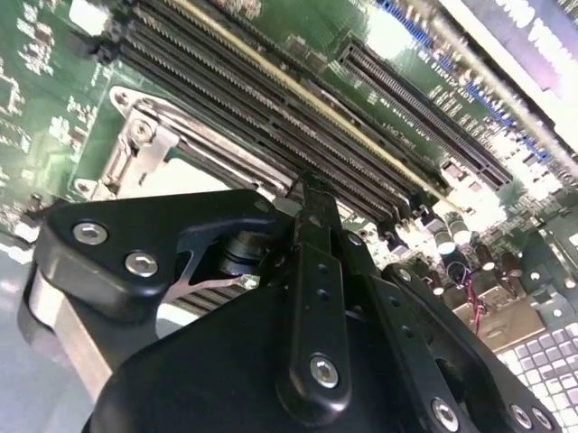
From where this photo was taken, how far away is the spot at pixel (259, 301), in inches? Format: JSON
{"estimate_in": 3.2}
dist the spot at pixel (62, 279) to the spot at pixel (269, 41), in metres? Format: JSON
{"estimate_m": 0.102}
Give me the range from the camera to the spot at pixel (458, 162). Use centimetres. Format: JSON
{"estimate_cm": 15.3}
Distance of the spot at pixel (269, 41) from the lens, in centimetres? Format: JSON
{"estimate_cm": 12.6}
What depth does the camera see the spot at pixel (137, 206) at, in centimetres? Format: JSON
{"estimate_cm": 8.3}
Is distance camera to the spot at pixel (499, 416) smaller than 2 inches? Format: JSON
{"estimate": false}
